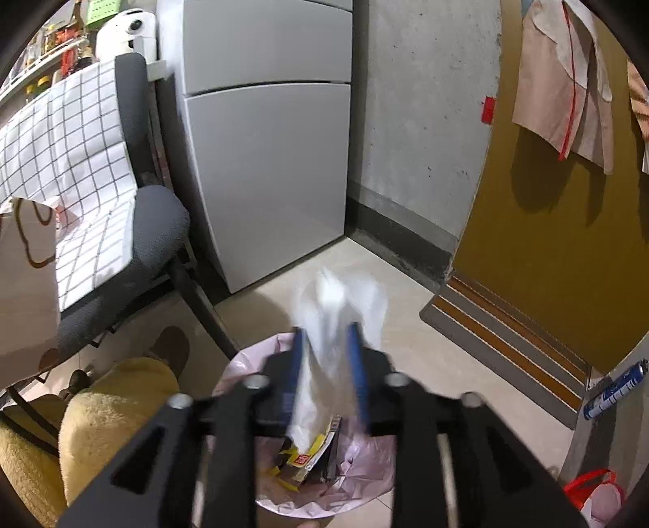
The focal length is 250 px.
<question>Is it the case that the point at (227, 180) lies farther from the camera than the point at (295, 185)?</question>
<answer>No</answer>
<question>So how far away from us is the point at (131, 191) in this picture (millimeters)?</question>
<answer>372</answer>
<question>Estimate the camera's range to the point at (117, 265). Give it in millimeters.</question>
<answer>181</answer>
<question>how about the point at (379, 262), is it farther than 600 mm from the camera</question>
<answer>Yes</answer>
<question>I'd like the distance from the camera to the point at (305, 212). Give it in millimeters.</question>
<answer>793</answer>
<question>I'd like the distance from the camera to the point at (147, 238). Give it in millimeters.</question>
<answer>213</answer>
